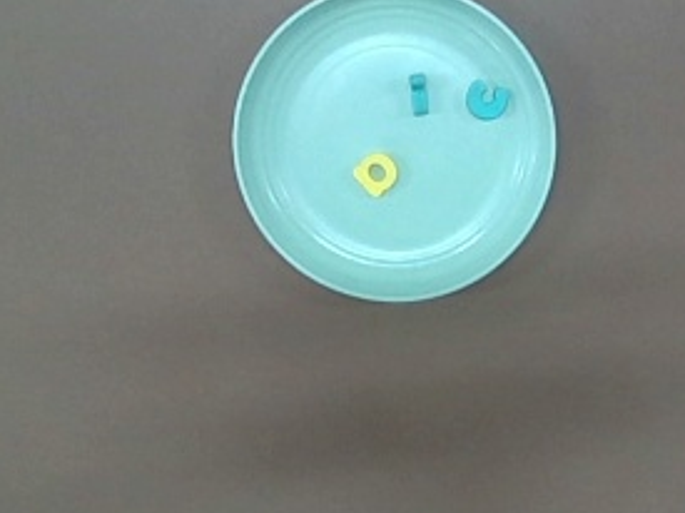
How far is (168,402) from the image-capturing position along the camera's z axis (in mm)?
669

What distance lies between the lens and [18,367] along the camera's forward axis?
672mm

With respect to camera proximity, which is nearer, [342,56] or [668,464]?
[342,56]

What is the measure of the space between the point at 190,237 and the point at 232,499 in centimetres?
18.6

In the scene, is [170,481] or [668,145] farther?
[170,481]

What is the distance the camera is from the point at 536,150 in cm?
59.1

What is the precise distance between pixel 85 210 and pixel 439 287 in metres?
0.23

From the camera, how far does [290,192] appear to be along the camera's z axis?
620 millimetres

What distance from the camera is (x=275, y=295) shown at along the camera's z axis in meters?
0.65

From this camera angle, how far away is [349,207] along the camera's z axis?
621mm

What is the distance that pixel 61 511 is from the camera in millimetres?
694

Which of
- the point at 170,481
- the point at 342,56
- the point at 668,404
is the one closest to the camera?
the point at 342,56

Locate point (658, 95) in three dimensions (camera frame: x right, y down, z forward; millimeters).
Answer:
(201, -102, 597)

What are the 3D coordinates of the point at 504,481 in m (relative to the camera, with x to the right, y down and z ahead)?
(0.113, 0.156, 0.663)

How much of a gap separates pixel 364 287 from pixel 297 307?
0.05 meters

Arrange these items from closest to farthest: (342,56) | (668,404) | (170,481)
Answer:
1. (342,56)
2. (668,404)
3. (170,481)

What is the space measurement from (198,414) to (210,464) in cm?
3.7

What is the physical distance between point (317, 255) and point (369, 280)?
37 millimetres

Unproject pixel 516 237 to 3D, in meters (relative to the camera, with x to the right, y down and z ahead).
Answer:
(0.110, -0.012, 0.597)

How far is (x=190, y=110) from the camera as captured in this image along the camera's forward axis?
0.62 metres

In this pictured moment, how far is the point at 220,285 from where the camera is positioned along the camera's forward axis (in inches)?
25.50

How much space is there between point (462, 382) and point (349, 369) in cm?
7.6

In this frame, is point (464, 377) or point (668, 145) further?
point (464, 377)
